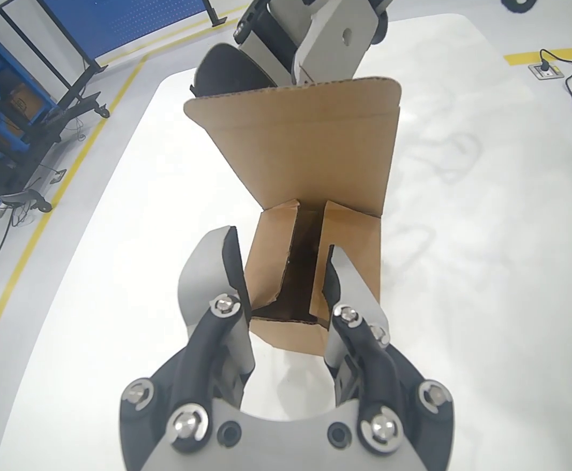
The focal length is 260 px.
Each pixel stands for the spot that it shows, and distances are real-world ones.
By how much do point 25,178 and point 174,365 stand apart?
8.110 ft

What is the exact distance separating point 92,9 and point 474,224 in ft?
12.379

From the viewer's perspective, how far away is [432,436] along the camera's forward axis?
59mm

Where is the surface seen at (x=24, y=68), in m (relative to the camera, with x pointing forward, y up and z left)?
(2.123, 1.483, 2.301)

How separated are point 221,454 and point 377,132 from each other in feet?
0.383

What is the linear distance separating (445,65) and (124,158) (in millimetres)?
521

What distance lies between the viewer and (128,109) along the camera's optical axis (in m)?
2.097

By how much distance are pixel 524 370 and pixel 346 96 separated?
214 mm

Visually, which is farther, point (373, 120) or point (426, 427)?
point (373, 120)

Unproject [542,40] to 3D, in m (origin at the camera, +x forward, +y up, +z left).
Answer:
(1.265, 1.048, -1.364)

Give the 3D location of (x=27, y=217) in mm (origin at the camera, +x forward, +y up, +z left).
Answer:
(1675, 134, 1773)

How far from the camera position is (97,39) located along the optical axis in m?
2.710

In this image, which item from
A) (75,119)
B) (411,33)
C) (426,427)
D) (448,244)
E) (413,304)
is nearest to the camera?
(426,427)

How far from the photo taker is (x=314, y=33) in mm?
112

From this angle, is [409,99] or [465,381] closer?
[465,381]

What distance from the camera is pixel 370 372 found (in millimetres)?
69

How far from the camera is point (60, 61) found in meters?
2.564

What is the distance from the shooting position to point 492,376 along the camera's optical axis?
16.3cm

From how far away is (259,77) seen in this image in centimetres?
16.0

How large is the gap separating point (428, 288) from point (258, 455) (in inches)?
7.88

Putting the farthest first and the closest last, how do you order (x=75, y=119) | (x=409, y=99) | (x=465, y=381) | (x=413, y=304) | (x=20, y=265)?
(x=75, y=119) → (x=20, y=265) → (x=409, y=99) → (x=413, y=304) → (x=465, y=381)

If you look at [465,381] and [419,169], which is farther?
[419,169]

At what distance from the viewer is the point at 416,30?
1.451ft
